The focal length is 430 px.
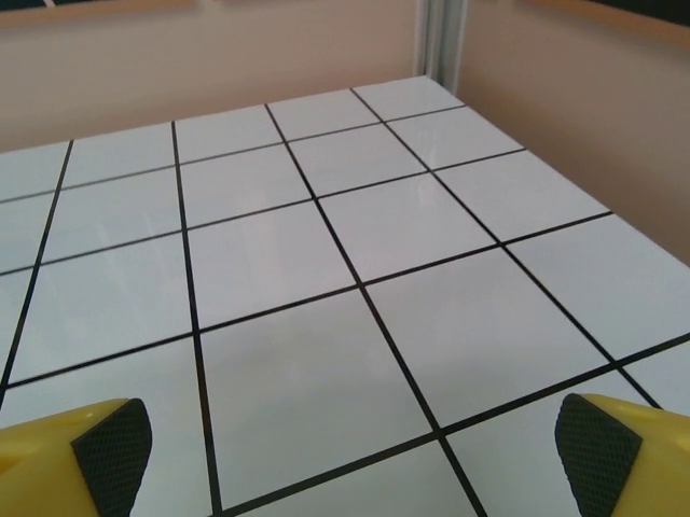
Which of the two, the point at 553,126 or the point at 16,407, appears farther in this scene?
the point at 553,126

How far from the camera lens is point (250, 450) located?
0.628 feet

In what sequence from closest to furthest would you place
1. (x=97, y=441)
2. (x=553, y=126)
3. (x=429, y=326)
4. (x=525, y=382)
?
1. (x=97, y=441)
2. (x=525, y=382)
3. (x=429, y=326)
4. (x=553, y=126)

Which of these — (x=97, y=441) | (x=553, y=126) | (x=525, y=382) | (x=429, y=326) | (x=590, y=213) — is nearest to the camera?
(x=97, y=441)

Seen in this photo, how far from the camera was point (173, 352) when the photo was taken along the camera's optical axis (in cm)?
23.2

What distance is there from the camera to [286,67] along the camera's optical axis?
0.47 metres

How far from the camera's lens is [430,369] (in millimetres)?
217

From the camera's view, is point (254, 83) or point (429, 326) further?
point (254, 83)

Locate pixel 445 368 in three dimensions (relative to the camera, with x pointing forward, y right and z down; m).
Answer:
(0.218, 0.052, 0.054)

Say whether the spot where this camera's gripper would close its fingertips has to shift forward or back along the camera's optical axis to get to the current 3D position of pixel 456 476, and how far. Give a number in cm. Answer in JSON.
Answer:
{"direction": "forward", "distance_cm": 8.6}

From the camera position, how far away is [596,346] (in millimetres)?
223

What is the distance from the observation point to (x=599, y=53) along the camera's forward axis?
32.0 cm

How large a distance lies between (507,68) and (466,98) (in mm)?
72

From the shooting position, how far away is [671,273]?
25.9cm

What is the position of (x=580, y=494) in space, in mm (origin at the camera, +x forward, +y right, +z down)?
(86, 48, 47)

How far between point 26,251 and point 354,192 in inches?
9.56

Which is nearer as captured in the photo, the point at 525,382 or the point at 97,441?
the point at 97,441

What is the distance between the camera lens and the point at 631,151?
1.016 ft

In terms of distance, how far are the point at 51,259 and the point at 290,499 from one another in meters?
0.24

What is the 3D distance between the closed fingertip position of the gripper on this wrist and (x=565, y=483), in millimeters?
135

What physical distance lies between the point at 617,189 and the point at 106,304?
0.37m

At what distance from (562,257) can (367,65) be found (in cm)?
34.0

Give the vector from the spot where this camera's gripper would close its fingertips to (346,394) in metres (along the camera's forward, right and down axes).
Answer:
(0.117, -0.001, 0.031)

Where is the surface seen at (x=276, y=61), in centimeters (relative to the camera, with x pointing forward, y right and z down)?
(46.3, -7.4, -22.0)

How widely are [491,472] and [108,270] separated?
0.26 meters

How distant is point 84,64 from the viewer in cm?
40.8

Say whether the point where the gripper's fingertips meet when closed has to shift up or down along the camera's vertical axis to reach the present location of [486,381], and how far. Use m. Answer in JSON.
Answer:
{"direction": "down", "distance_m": 0.025}
